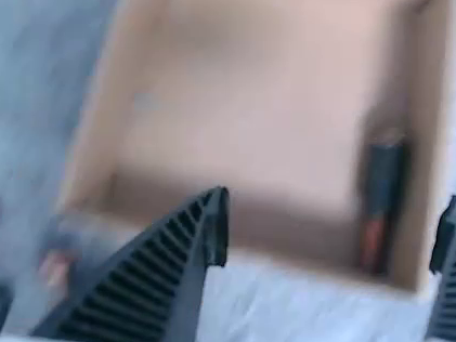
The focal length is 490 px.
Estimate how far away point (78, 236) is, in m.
0.238
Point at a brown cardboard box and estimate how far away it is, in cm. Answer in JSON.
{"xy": [261, 45], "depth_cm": 26.0}
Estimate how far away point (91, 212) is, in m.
0.211
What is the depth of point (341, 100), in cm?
25.5
